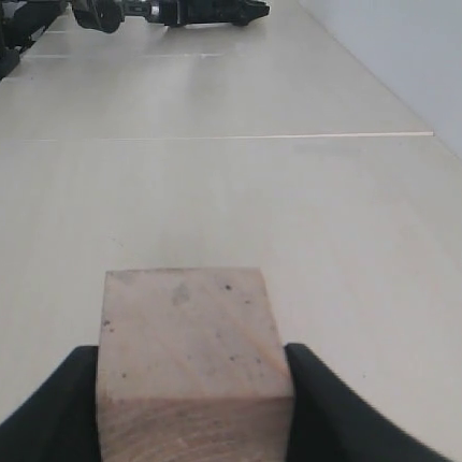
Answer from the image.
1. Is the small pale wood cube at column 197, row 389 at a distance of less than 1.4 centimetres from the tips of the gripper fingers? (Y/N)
N.
